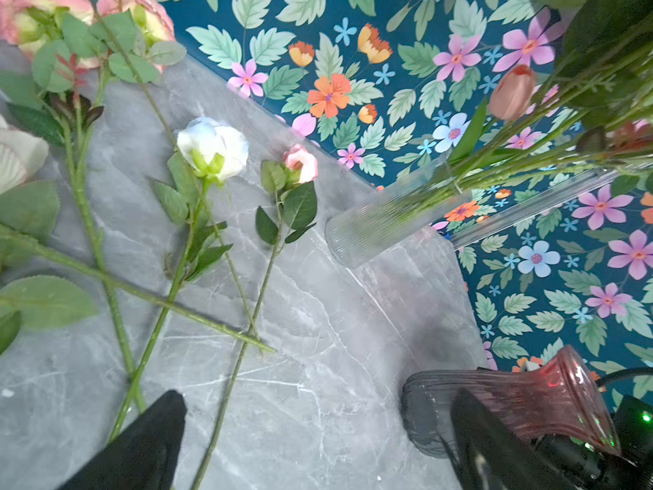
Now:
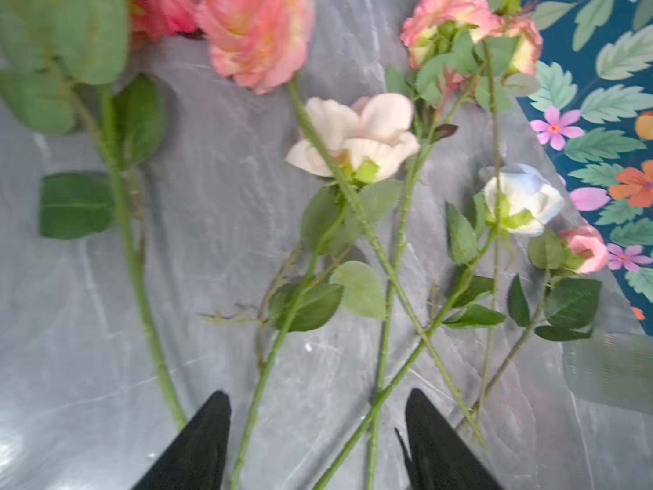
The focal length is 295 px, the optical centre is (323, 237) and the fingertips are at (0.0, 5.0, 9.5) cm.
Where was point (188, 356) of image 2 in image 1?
out of view
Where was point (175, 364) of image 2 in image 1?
out of view
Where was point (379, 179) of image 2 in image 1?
[6, 188]
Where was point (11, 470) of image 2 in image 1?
out of view
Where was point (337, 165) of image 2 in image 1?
out of view
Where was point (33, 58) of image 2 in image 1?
out of view
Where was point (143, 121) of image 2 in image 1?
out of view
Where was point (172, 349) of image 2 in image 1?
out of view
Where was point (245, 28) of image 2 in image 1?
out of view
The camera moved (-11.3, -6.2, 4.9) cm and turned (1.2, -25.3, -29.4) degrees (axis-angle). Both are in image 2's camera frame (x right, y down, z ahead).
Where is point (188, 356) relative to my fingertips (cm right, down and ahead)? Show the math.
In image 1: out of view, so can't triangulate
Estimated depth ~ 17.0 cm
Right of the camera ~ -7.8 cm
Down from the camera ~ 6.4 cm
Offset = (right, down, depth) - fingertips = (-7.8, 6.4, 17.0) - (0.0, 5.0, 9.5) = (-7.8, 1.4, 7.5) cm
Between the fingers? no
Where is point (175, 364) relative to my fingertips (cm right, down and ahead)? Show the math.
In image 1: out of view, so can't triangulate
Estimated depth ~ 16.6 cm
Right of the camera ~ -8.3 cm
Down from the camera ~ 6.7 cm
Offset = (right, down, depth) - fingertips = (-8.3, 6.7, 16.6) - (0.0, 5.0, 9.5) = (-8.3, 1.7, 7.1) cm
Between the fingers? no
